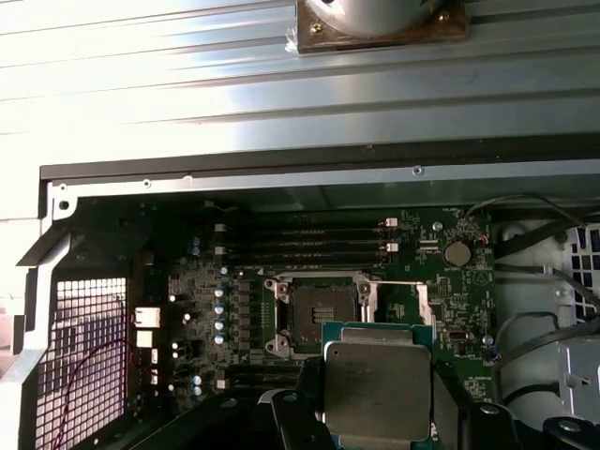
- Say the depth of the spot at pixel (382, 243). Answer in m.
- about 0.311 metres
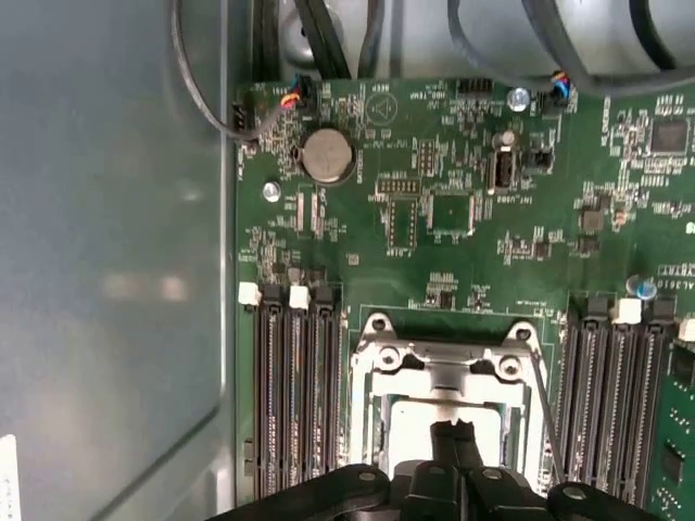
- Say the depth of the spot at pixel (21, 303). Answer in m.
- about 0.088 metres
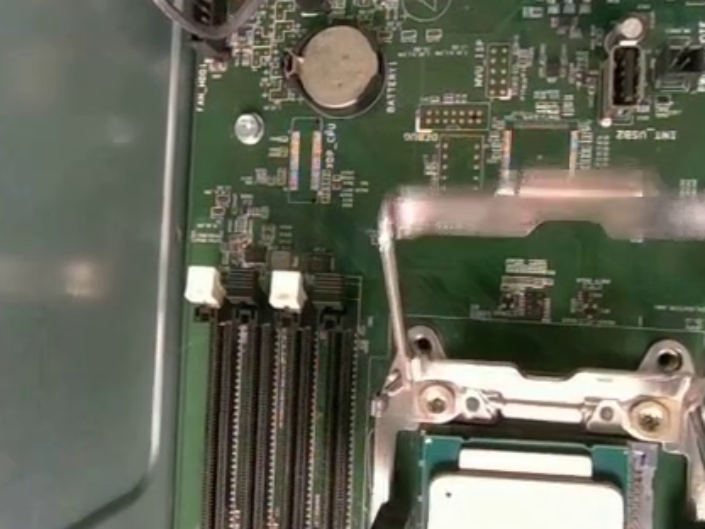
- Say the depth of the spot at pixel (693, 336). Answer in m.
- about 0.147 metres
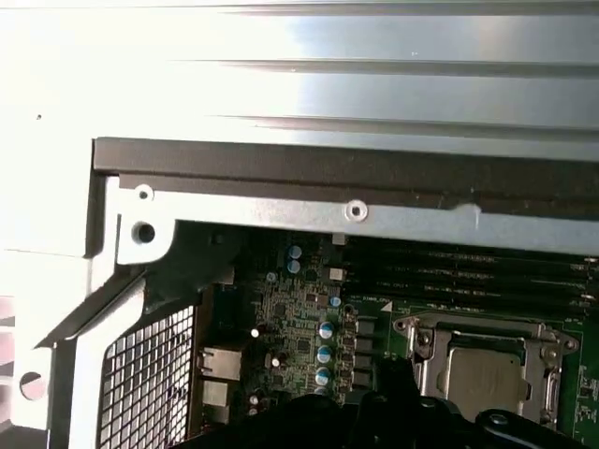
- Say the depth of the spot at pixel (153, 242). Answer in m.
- about 0.089 metres
